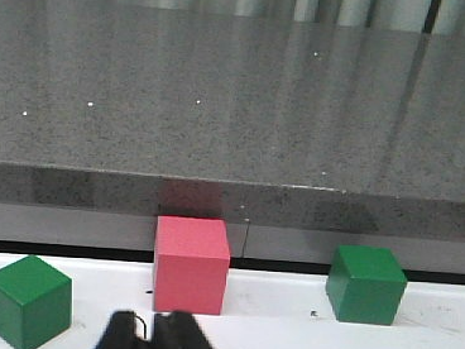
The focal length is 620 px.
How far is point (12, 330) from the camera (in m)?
0.467
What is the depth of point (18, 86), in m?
0.688
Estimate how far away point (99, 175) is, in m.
0.538
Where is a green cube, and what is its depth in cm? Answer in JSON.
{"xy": [27, 293], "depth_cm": 45.6}
